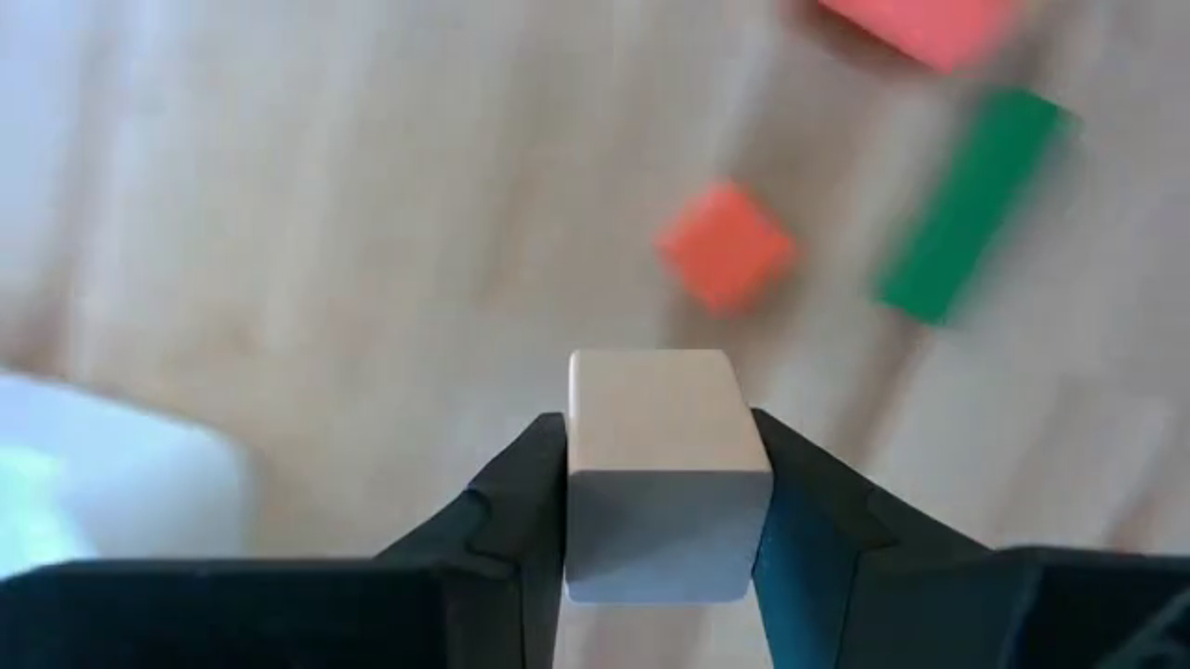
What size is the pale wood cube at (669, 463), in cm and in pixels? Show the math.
Actual size ≈ 4.2 cm
Opposite edges: (669, 350), (669, 603)
Apparent size = 603 − 350 = 253 px
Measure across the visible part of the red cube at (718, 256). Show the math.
Actual size ≈ 3.4 cm
Opposite edges: (685, 288), (767, 210)
Apparent size = √((767 − 685)² + (288 − 210)²) = 113 px
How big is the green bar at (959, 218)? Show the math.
Actual size ≈ 7.4 cm
Opposite edges: (904, 308), (1036, 95)
Apparent size = √((1036 − 904)² + (308 − 95)²) = 251 px
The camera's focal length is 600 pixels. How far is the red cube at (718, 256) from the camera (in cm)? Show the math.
Distance from the camera = focal length × actual size ÷ apparent size = 600 × 3.4 ÷ 113 = 18.1 cm
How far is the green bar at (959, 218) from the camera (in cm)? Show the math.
Distance from the camera = focal length × actual size ÷ apparent size = 600 × 7.4 ÷ 251 = 17.7 cm
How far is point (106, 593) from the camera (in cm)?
3.4
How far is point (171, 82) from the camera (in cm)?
21.8
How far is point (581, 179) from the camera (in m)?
0.210
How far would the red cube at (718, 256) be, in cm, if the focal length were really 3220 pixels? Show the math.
Distance from the camera = focal length × actual size ÷ apparent size = 3220 × 3.4 ÷ 113 = 96.9 cm
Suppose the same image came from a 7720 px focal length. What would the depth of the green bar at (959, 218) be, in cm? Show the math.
Distance from the camera = focal length × actual size ÷ apparent size = 7720 × 7.4 ÷ 251 = 227.6 cm
